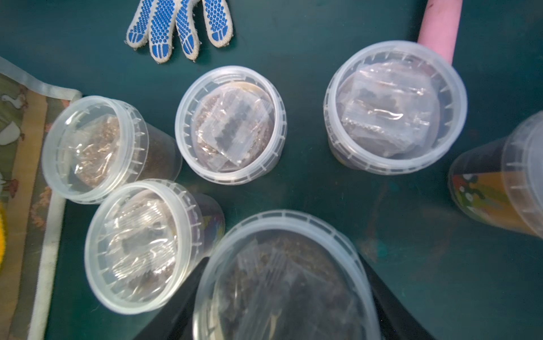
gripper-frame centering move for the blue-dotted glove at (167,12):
left 12.3 cm / up 13.4 cm
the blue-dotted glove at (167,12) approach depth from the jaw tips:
19.6 cm
